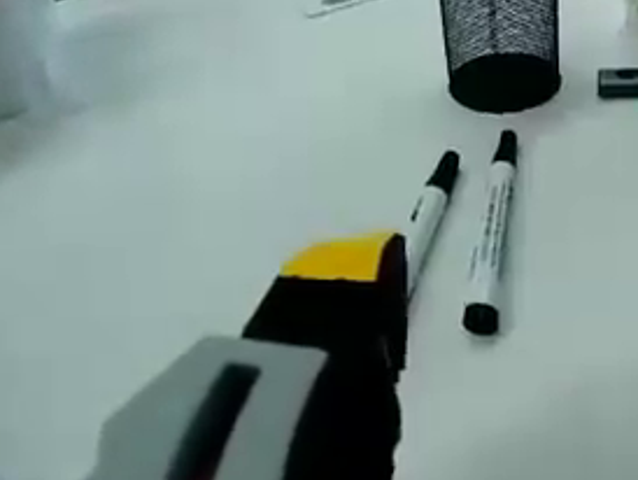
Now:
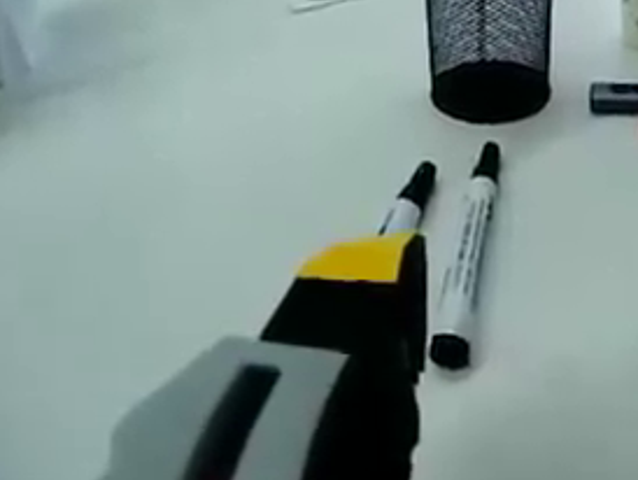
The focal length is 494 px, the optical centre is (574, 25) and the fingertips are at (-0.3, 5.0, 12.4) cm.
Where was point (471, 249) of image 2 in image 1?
[496, 227]
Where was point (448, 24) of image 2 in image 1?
[461, 23]
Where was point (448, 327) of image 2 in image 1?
[480, 297]
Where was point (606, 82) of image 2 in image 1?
[612, 68]
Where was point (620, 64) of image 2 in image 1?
[625, 49]
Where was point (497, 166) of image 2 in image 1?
[515, 151]
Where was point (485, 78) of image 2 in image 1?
[499, 70]
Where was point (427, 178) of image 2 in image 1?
[451, 165]
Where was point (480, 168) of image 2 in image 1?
[500, 154]
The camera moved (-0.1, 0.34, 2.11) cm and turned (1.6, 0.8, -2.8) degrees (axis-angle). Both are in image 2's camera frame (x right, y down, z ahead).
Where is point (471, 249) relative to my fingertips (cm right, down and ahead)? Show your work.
In image 1: (496, 227)
Lens distortion: too large to triangulate
Depth by eye ≈ 19.0 cm
Right of the camera ≈ -4.3 cm
Down from the camera ≈ 9.4 cm
Offset = (right, down, depth) − fingertips = (-4.3, 9.4, 19.0) − (-0.3, 5.0, 12.4) = (-4.0, 4.4, 6.6) cm
Between the fingers? no
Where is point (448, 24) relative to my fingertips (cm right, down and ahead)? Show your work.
In image 1: (461, 23)
Lens distortion: small
Without the rotation = (461, 23) rotated by (-1.6, -0.8, 2.8) degrees = (454, 31)
Parallax in y = 31 − 24 = 7 px, too small to triangulate
Depth by eye ≈ 28.0 cm
Right of the camera ≈ -7.3 cm
Down from the camera ≈ -0.1 cm
Offset = (right, down, depth) − fingertips = (-7.3, -0.1, 28.0) − (-0.3, 5.0, 12.4) = (-7.0, -5.1, 15.6) cm
Between the fingers? no
